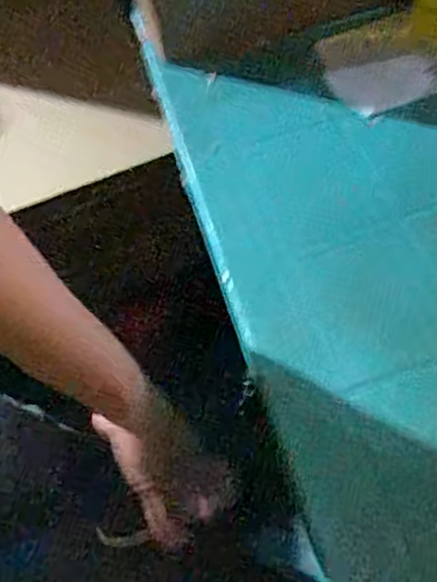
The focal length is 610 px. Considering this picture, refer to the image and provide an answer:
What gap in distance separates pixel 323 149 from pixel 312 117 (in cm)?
3.0

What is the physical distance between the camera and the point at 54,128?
77.2 cm

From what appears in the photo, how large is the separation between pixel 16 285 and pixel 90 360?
68mm

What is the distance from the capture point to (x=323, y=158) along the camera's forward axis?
47.6cm

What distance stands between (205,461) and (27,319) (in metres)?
0.601

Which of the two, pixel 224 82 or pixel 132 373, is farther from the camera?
pixel 224 82

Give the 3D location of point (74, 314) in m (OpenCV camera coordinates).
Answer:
(-0.091, 0.012, 0.407)

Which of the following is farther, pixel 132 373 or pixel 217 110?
pixel 217 110

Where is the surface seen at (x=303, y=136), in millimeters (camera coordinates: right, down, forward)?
(70, -128, 483)

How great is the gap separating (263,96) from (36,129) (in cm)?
38.9

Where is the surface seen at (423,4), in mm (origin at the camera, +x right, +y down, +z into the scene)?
(198, -279, 544)

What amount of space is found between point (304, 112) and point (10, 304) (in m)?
0.266

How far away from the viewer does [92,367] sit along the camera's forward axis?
1.364 ft

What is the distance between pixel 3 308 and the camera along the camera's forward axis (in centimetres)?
39.7

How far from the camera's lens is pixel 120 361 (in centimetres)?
41.9

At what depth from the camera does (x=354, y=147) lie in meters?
0.471

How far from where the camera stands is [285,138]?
0.487 metres

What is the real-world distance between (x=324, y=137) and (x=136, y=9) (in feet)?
0.749

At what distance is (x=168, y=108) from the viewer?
0.529 metres

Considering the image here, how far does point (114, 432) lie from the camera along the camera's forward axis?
0.433 m
